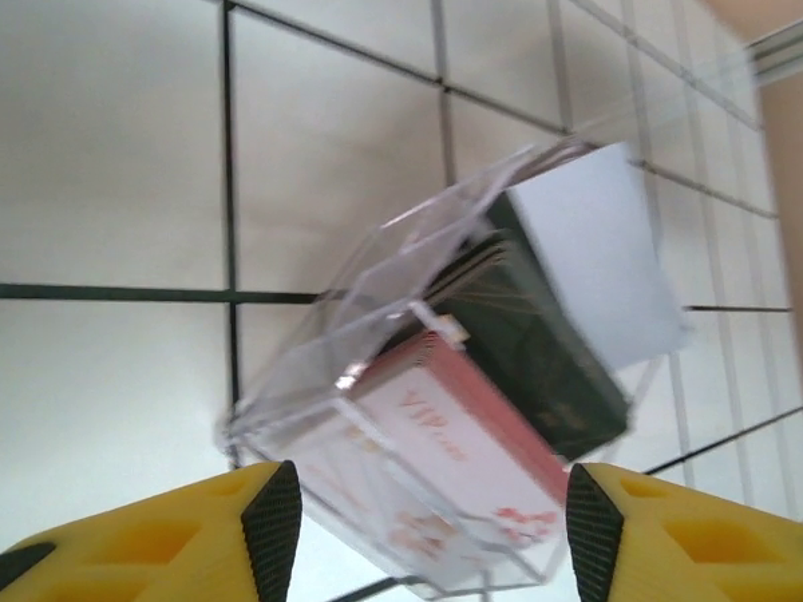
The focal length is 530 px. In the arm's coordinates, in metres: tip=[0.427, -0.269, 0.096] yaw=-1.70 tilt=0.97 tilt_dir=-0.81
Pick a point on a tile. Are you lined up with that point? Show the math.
Tile: at (111, 187)
Spot straight below the gripper: (233, 459)
Gap right in the picture ≈ -0.042 m
Gap up in the picture ≈ 0.073 m
Picture right, in the arm's axes = (cos(yaw), sin(yaw)) = (cos(-1.70), sin(-1.70)) = (-0.129, -0.992)
Picture up, in the arm's axes = (-sin(yaw), cos(yaw)) = (0.992, -0.129)
Move = gap right · picture right + gap up · picture up = -0.042 · (-0.129, -0.992) + 0.073 · (0.992, -0.129) = (0.078, 0.032) m
New position = tip + move = (0.427, -0.269) + (0.078, 0.032) = (0.505, -0.237) m
Length of the move = √(0.078² + 0.032²) = 0.084 m
Lined up (within 0.02 m)? 0.084 ≥ 0.02, so no
